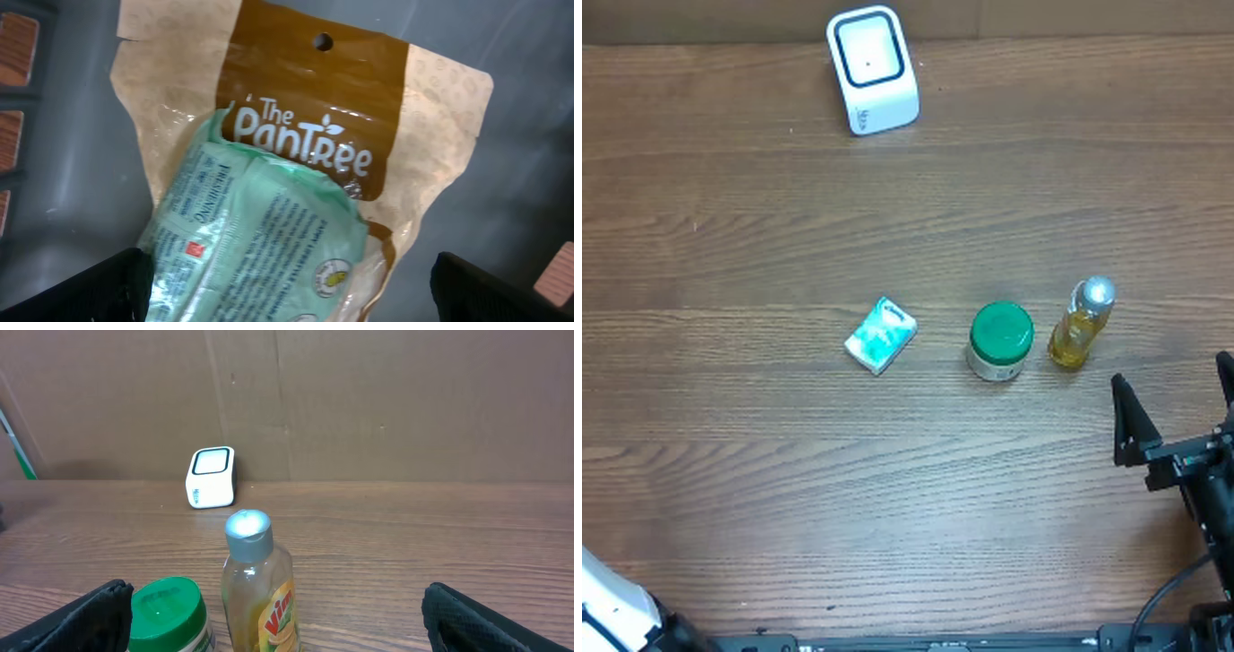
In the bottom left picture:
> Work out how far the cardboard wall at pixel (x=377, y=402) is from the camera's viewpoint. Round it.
Approximately 55 cm.
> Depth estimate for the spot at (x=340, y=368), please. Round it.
The spot at (x=340, y=368) sits about 54 cm away.
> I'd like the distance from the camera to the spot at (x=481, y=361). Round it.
Depth: 48 cm.
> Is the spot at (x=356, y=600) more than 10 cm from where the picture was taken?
Yes
